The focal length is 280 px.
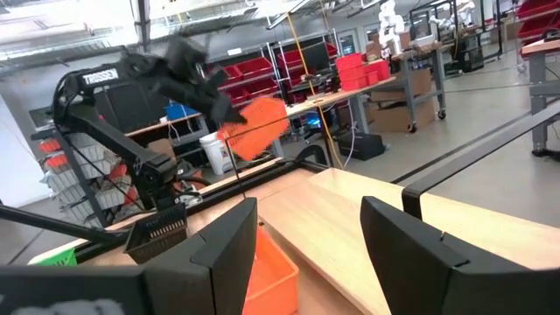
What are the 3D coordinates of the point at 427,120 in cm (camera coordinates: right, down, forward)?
(181.5, -48.6, 351.3)

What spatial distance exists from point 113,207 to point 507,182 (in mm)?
3100

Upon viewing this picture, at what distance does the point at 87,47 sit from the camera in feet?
13.410

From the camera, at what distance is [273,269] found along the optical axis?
0.390 metres

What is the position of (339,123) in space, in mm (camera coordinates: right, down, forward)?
(792, -488, 3894)

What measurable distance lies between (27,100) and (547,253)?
5560 mm

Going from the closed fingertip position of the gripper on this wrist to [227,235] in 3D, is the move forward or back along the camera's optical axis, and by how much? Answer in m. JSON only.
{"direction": "back", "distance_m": 0.037}

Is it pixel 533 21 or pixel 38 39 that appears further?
pixel 533 21

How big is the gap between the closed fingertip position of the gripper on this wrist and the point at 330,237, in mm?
284

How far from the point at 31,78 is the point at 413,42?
519.5 cm

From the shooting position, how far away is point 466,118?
334.8cm

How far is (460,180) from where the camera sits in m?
2.086

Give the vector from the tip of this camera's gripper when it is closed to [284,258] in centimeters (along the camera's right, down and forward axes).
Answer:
(-0.6, 10.0, 23.0)

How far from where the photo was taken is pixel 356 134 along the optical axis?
126.60 inches

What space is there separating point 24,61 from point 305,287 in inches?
210.47

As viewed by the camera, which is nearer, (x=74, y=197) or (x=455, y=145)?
(x=74, y=197)

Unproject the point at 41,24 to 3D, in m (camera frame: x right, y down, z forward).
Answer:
(-2.977, -1.683, 3.509)

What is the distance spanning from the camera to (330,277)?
0.307 metres

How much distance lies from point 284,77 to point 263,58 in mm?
470

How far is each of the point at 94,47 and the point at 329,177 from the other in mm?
4821

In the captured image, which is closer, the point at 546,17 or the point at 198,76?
the point at 198,76

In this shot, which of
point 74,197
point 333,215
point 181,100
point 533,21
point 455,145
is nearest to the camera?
point 333,215

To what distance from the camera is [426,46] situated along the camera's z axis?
324.3cm

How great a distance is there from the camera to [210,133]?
4008 mm

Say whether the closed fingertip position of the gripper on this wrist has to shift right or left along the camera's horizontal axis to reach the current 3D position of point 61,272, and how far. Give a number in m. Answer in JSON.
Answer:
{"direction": "left", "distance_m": 0.038}

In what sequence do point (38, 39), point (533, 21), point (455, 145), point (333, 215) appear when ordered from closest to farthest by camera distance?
point (333, 215)
point (455, 145)
point (38, 39)
point (533, 21)

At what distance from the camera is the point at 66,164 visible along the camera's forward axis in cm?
224.1
